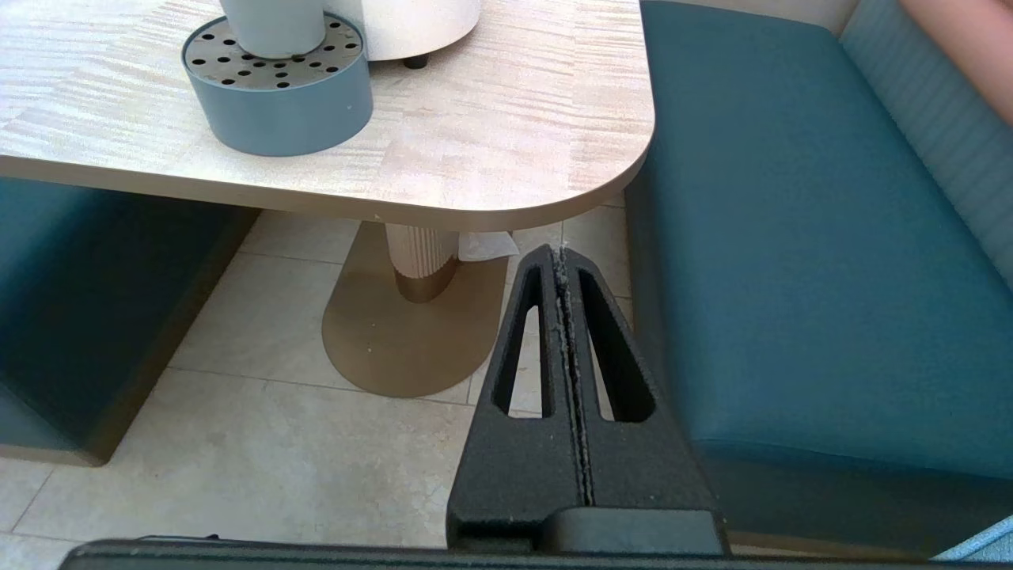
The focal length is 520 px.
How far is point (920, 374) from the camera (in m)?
0.646
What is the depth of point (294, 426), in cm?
100.2
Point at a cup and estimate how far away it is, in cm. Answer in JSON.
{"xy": [273, 24], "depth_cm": 33.7}
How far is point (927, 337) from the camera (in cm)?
68.3
